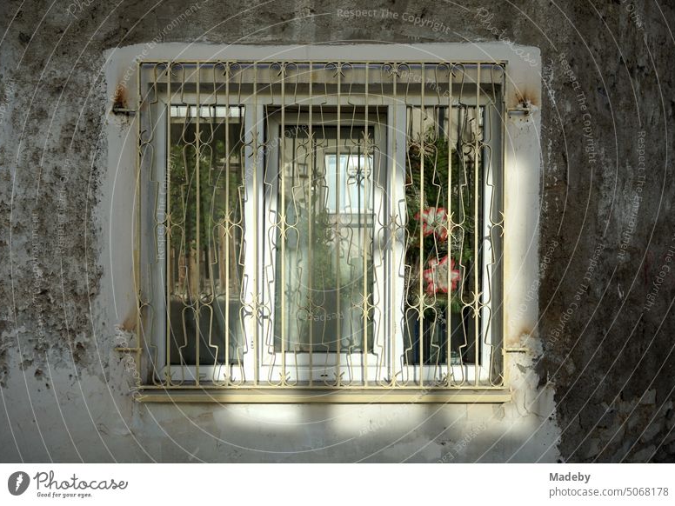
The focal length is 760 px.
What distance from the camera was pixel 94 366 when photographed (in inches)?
157

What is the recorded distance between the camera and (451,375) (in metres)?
4.03

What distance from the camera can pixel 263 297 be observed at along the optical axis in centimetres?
403

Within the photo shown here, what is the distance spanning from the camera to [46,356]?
3.97m

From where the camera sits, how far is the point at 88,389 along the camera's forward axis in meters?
3.99

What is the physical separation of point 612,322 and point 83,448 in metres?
2.87

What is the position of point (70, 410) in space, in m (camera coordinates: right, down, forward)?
(-1.39, 0.83, 3.99)

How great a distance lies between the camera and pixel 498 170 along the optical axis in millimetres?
4089

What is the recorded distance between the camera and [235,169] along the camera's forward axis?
13.3ft

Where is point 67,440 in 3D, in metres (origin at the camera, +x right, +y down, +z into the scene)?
(-1.41, 0.98, 3.98)

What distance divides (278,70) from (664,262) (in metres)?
2.33

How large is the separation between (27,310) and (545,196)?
277 centimetres

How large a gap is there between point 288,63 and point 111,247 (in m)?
1.33

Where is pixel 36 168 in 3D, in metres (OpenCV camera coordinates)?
(-1.56, -0.44, 3.96)

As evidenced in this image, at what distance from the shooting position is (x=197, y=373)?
3.96m

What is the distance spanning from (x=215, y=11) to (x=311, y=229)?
1.25 m

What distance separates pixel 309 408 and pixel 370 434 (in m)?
0.35

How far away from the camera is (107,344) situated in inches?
157
